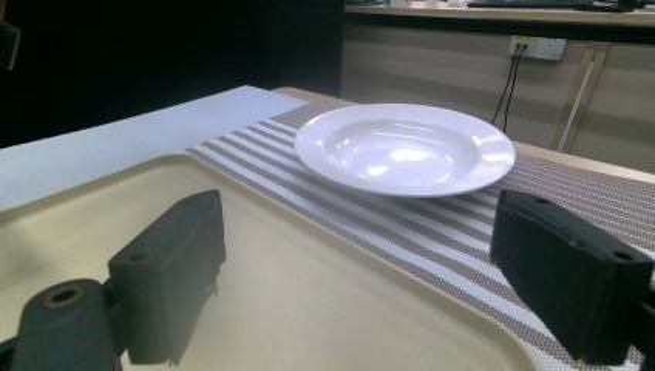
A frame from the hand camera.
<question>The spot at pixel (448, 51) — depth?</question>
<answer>1.392 meters.</answer>
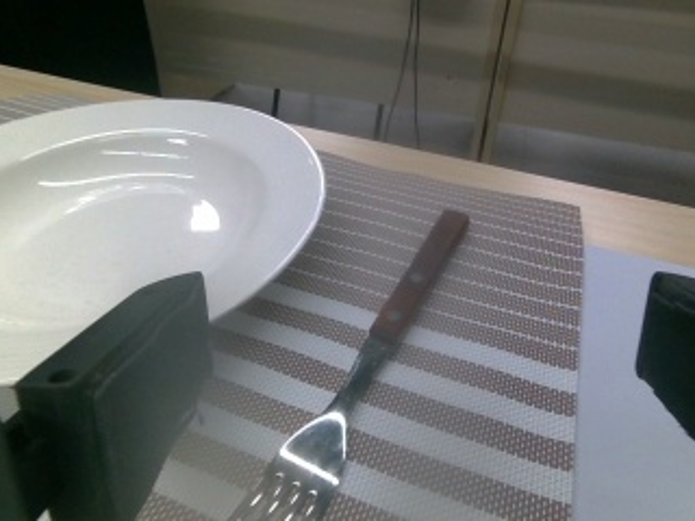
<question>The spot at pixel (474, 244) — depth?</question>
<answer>0.252 meters.</answer>
